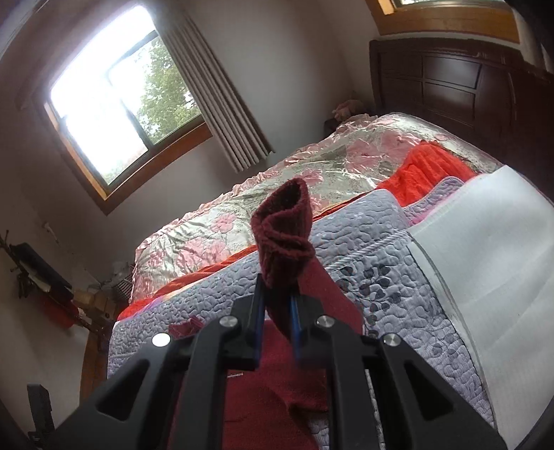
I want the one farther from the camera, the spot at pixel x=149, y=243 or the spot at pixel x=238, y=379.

The spot at pixel x=149, y=243

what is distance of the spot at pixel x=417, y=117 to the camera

Roughly 844 mm

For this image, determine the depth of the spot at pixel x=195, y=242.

Roughly 1169 mm

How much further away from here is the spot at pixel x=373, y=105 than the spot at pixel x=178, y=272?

Roughly 366 mm

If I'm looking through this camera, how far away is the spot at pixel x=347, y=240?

Roughly 408 mm

